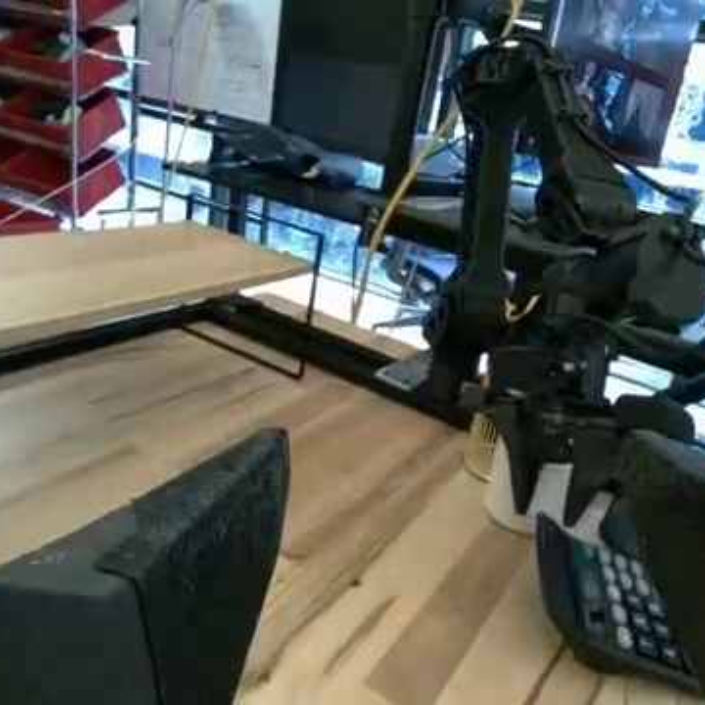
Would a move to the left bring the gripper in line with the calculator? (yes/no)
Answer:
No.
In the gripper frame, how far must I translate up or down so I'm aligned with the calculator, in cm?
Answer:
Down by 27.2 centimetres.
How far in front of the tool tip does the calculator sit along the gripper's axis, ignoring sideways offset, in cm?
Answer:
27.4 centimetres.
